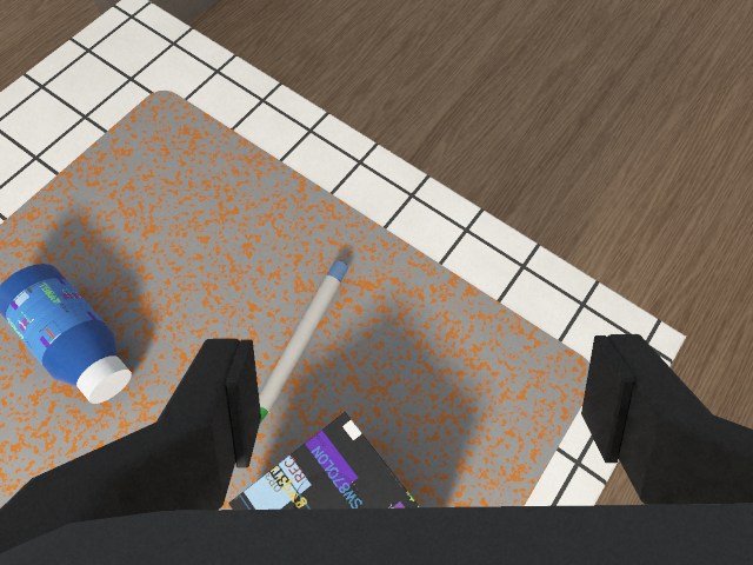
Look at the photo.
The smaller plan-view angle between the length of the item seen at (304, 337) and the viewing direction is 20 deg.
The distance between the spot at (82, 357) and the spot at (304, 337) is 14.1 cm.
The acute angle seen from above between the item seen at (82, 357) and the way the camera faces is 50 deg.
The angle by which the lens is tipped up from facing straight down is 24 deg.
